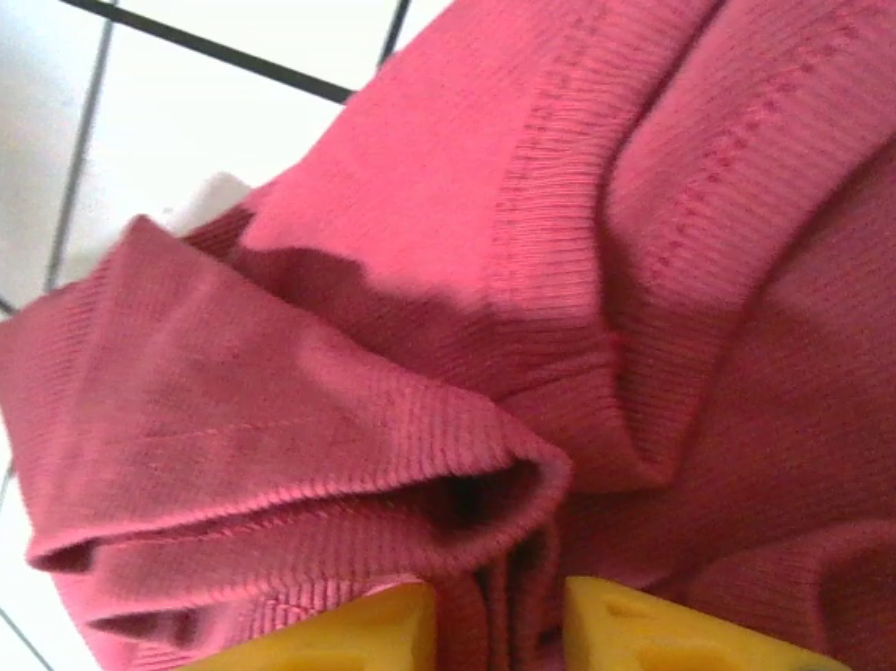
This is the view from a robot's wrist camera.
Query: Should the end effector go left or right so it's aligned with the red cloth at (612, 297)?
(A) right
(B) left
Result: (A) right
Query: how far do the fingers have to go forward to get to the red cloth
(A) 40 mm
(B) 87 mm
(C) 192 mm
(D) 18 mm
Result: (A) 40 mm
